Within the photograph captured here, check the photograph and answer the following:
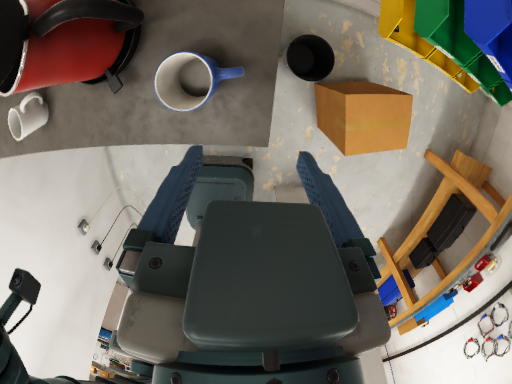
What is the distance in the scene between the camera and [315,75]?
895 millimetres

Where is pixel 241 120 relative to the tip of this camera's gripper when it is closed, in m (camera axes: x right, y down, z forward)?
(-0.021, -0.096, 0.168)

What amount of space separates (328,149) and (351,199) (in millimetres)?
573

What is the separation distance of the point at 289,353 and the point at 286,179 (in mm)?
1475

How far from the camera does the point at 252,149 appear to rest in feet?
4.365

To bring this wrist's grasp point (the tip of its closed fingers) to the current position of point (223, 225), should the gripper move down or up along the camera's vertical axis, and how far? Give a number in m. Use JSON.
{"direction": "down", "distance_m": 0.038}

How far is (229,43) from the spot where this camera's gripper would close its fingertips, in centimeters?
22.6

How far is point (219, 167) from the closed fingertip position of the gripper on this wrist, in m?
1.043

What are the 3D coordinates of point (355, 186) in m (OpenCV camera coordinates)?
(0.846, -0.047, 1.543)

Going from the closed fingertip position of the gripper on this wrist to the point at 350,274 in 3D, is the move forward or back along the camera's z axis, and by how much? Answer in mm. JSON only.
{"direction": "back", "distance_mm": 108}

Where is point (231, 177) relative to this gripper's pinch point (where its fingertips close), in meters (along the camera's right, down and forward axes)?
(-0.140, -0.055, 0.997)

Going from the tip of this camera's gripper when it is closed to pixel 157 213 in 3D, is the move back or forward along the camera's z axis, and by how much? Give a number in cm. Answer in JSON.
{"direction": "back", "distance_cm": 7.8}

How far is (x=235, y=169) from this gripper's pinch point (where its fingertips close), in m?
1.031

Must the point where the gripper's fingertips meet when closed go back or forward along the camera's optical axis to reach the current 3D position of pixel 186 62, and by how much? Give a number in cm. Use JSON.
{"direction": "forward", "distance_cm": 9.3}

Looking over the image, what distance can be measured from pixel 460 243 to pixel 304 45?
2.617 metres

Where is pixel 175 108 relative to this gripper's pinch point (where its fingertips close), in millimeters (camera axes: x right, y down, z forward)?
(-99, -77, 60)

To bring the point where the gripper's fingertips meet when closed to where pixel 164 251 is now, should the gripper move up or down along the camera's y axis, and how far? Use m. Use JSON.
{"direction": "down", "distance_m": 0.050}

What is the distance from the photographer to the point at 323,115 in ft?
3.464

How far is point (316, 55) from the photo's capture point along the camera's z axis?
0.916m

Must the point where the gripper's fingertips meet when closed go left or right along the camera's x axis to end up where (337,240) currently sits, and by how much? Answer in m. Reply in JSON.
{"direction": "right", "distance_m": 0.044}
